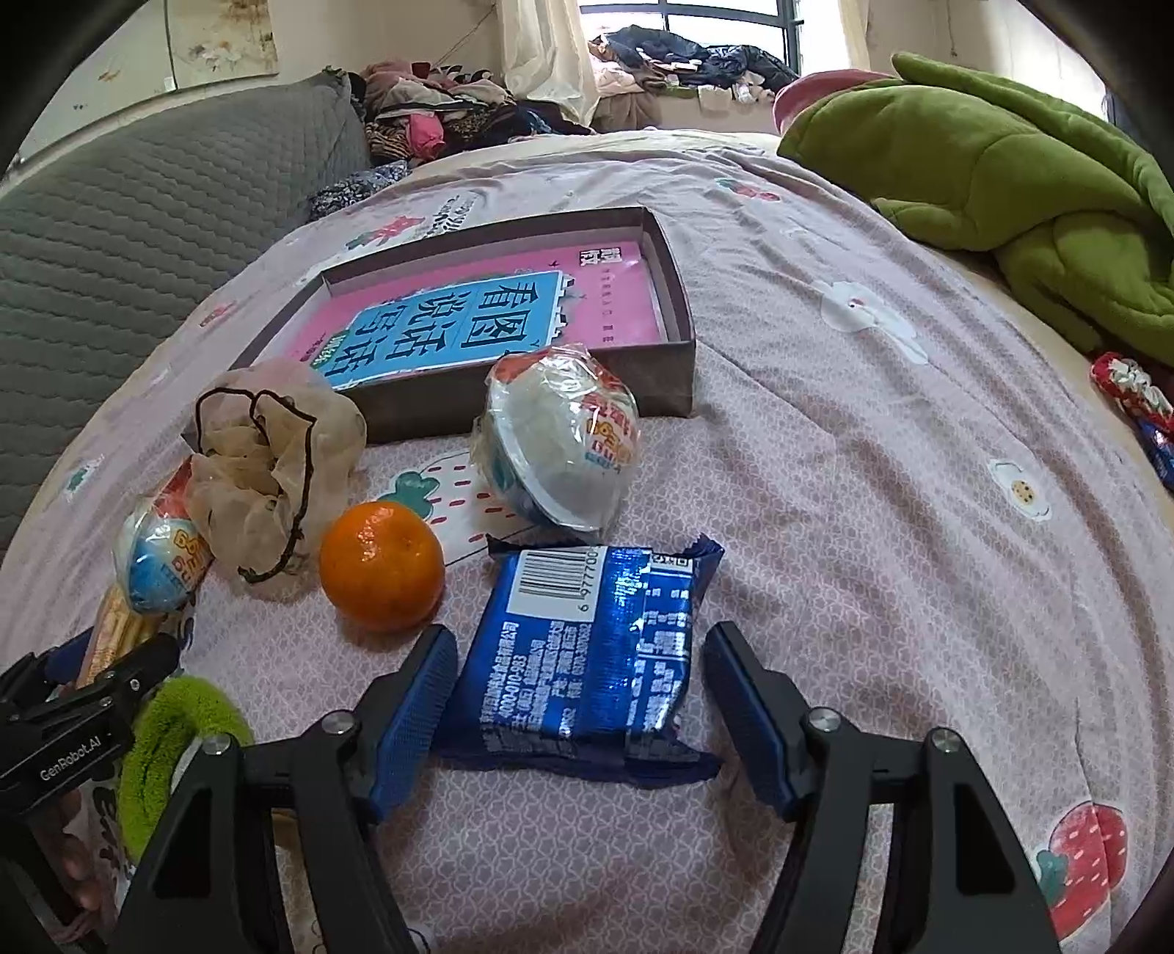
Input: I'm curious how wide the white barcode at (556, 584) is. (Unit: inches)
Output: 0.8
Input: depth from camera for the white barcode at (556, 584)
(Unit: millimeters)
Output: 104
